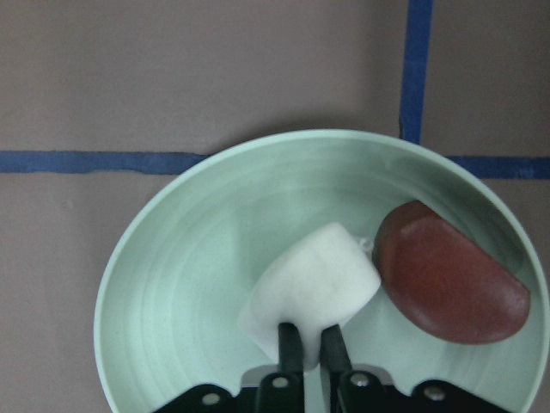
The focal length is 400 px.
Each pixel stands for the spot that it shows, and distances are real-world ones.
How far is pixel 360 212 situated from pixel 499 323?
6.9cm

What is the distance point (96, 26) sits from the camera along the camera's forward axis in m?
0.166

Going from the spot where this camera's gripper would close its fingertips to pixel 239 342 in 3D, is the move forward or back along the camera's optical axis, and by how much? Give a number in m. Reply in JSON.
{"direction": "forward", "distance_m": 0.039}

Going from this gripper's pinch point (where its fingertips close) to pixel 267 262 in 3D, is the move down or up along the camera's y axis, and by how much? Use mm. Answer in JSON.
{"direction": "up", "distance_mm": 32}

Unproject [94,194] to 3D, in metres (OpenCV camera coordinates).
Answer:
(-0.085, -0.007, 0.185)

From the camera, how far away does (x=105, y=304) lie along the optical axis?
169 millimetres

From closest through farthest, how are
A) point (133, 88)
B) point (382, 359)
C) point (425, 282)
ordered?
point (425, 282) → point (133, 88) → point (382, 359)

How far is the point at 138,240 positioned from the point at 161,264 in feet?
0.069

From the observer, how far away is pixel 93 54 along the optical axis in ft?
0.555

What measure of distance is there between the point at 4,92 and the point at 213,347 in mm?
151

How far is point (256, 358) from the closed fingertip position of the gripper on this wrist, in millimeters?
51

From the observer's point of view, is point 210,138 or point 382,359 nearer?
point 210,138

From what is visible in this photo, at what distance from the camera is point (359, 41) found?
0.167m

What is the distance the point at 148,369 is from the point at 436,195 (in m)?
0.157

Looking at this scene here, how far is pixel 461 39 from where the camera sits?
16.6cm

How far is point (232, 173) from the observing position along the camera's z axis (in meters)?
0.164

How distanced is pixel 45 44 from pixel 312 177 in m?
0.127

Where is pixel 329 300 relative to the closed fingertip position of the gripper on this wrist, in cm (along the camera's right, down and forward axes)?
(0.9, -2.0, 0.0)

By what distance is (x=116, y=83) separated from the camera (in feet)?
0.565

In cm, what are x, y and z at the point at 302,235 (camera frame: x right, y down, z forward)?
(1.2, 1.3, 18.5)

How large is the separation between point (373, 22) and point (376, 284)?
108 millimetres

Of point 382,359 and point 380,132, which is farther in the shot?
point 382,359

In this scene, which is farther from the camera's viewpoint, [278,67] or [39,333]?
[39,333]

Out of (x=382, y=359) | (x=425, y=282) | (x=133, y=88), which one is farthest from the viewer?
(x=382, y=359)

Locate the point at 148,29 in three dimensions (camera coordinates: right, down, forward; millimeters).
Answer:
(-54, -74, 166)

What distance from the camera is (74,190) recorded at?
0.607ft

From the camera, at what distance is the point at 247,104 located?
174 mm
